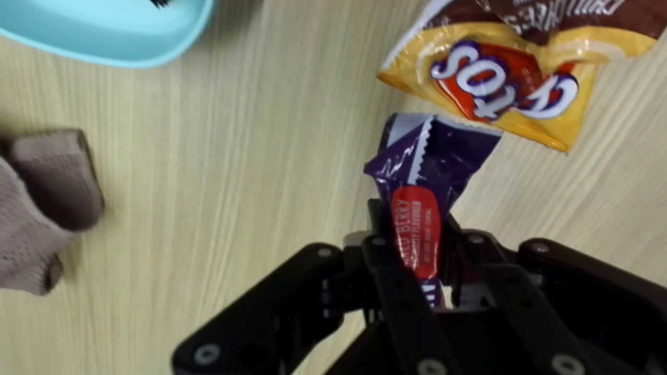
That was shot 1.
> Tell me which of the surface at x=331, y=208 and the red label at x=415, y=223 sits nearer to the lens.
the red label at x=415, y=223
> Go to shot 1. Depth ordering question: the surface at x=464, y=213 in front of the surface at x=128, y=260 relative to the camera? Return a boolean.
true
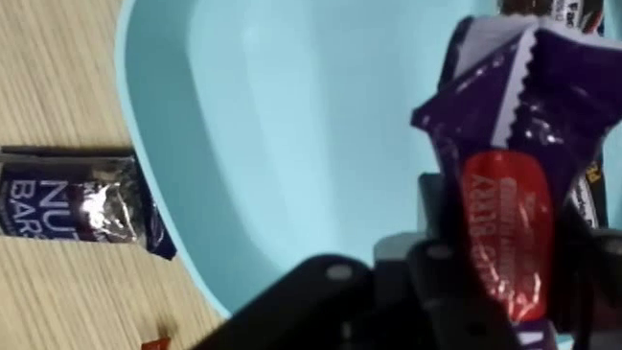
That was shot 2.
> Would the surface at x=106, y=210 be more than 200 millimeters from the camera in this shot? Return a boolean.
true
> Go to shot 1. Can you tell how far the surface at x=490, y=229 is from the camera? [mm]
roughly 269 millimeters
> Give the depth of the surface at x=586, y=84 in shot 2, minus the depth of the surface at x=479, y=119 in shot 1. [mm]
-69 millimeters
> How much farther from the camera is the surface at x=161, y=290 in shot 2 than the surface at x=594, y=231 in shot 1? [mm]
79 millimeters
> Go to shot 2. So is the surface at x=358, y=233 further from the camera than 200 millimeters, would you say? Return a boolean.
true
